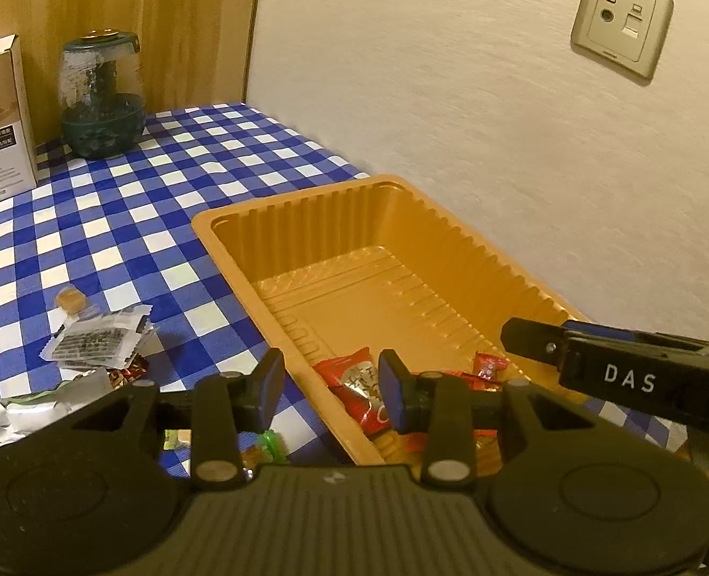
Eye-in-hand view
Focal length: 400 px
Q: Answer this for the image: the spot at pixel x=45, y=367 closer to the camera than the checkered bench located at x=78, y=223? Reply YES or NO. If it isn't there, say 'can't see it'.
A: YES
